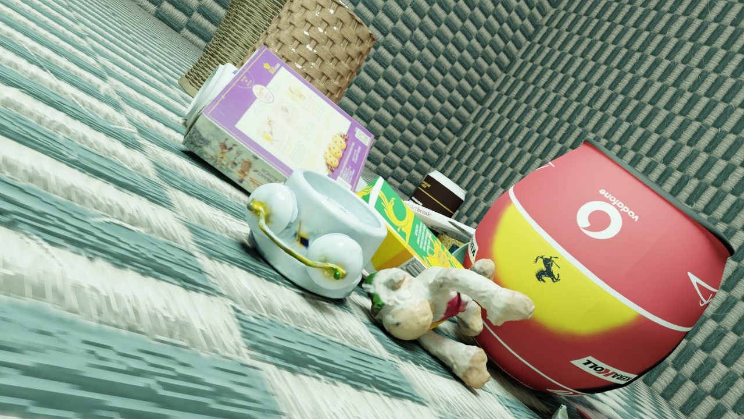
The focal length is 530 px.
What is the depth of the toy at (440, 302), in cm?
37.0
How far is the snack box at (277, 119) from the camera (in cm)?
49.4
